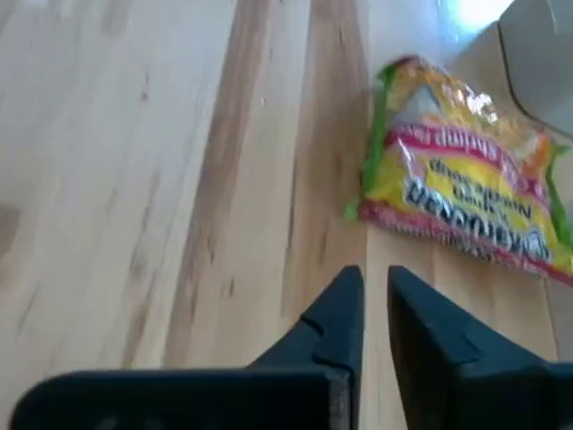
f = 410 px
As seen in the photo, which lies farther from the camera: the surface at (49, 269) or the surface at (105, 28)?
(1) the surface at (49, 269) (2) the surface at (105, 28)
2

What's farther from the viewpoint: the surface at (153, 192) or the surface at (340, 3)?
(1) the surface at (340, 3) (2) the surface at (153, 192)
1

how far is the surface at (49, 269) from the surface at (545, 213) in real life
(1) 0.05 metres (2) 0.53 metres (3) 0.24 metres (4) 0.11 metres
3

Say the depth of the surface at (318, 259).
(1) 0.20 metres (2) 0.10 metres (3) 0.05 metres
1

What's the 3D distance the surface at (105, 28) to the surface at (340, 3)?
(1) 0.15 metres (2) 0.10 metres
1

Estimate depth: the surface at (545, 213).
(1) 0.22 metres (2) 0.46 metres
1

